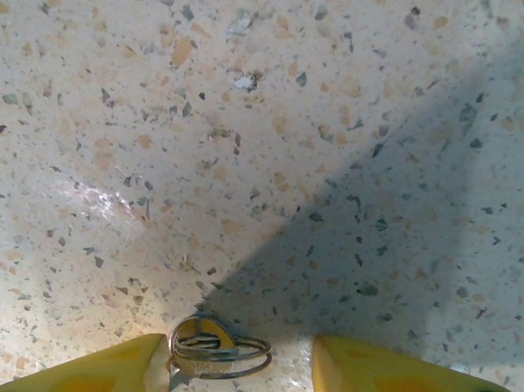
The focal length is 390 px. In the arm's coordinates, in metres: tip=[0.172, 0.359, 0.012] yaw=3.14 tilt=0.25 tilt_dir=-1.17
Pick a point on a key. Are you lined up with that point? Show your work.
Key: at (204, 346)
Spot straight below the gripper: (240, 353)
Gap right in the picture: about -0.009 m
Gap up in the picture: about 0.002 m
Picture right, in the arm's axes = (cos(yaw), sin(yaw)) = (cos(3.14), sin(3.14)) = (-1.000, 0.002)
Picture up, in the arm's axes = (-sin(yaw), cos(yaw)) = (-0.002, -1.000)
Move = gap right * picture right + gap up * picture up = -0.009 * (-1.000, 0.002) + 0.002 * (-0.002, -1.000) = (0.009, -0.002) m
Goal = tip + move = (0.172, 0.359) + (0.009, -0.002) = (0.181, 0.357) m
Distance to move = sqrt(0.009^2 + (-0.002)^2) = 0.009 m
Lined up (within 0.02 m)? 0.009 < 0.02, so yes
